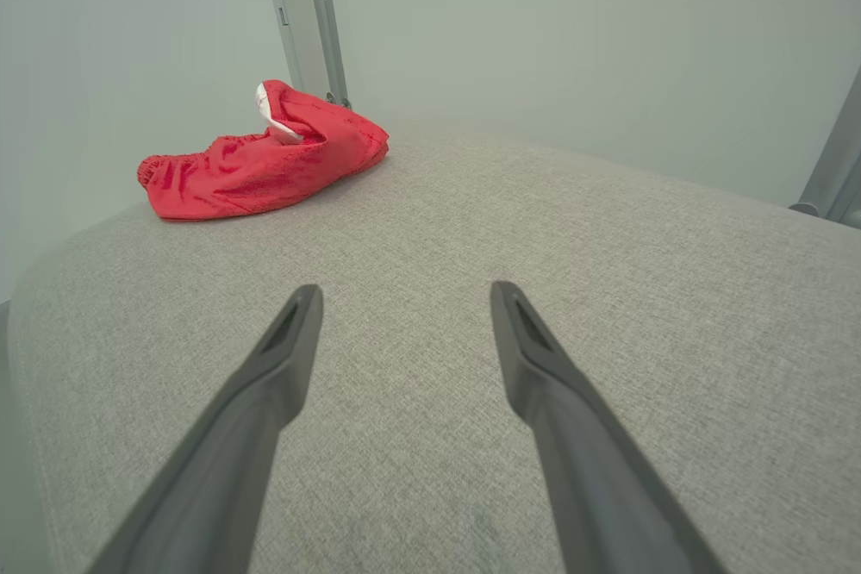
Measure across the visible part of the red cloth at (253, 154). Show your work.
True span ≈ 20.8 cm
Edge pixels: (151, 204), (348, 109)
Span in pixels = √((348 - 151)² + (204 - 109)²) = 219 px
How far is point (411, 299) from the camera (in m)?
0.255
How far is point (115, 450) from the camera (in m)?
0.219
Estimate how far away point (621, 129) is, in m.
0.657
